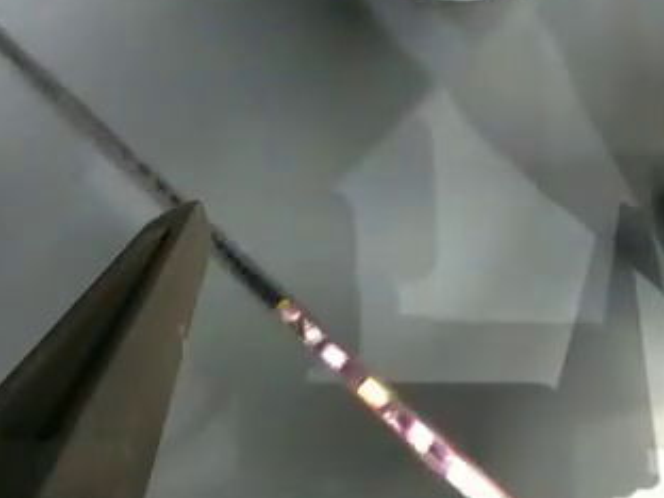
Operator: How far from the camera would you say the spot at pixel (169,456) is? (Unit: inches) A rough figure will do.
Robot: From where the picture was taken, the spot at pixel (169,456) is about 7 inches away.
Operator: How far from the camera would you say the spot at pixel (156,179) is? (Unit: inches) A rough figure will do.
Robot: From where the picture was taken, the spot at pixel (156,179) is about 8 inches away.
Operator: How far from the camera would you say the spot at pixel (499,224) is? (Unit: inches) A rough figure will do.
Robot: From where the picture was taken, the spot at pixel (499,224) is about 7 inches away.
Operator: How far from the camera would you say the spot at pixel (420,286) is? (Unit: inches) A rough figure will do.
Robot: From where the picture was taken, the spot at pixel (420,286) is about 7 inches away.
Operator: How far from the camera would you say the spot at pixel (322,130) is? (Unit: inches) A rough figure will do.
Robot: From where the picture was taken, the spot at pixel (322,130) is about 8 inches away.
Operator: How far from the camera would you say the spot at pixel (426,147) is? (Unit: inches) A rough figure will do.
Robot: From where the picture was taken, the spot at pixel (426,147) is about 7 inches away.
